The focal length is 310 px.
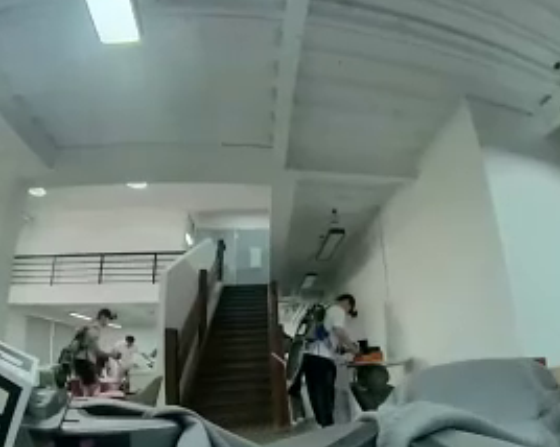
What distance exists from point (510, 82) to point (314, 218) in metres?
2.846

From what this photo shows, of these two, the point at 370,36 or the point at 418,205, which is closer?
the point at 370,36

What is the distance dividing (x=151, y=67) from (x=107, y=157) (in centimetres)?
106.6

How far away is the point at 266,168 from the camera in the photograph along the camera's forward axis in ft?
9.319

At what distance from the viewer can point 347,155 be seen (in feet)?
9.523

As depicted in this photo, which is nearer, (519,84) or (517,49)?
(517,49)

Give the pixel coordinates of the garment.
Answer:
(504, 402)

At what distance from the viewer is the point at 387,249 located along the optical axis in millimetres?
3507

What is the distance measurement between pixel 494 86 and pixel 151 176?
281.6 centimetres

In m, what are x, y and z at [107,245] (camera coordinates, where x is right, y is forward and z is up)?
(-4.675, 8.630, -0.487)

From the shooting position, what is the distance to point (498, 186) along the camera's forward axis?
172.1cm

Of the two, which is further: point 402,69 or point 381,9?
point 402,69

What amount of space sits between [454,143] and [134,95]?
237.3 cm

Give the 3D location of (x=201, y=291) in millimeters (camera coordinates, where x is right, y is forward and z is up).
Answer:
(-1565, 6323, -1291)

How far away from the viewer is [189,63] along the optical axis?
2043mm

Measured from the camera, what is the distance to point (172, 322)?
437.4 cm

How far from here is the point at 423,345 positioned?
98.20 inches

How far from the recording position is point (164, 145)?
284.0 centimetres
